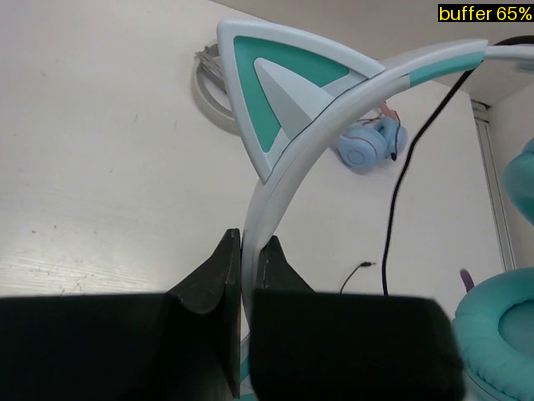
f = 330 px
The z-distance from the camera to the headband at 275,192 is 113 mm.
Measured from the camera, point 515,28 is 697 mm away.
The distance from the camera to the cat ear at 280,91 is 103 mm.
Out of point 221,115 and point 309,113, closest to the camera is point 309,113.
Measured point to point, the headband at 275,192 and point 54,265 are 440 mm apart.
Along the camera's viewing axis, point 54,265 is 434 mm out.
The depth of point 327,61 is 100 mm.
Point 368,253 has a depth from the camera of 606 mm.
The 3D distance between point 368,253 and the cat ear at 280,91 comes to 550 mm.
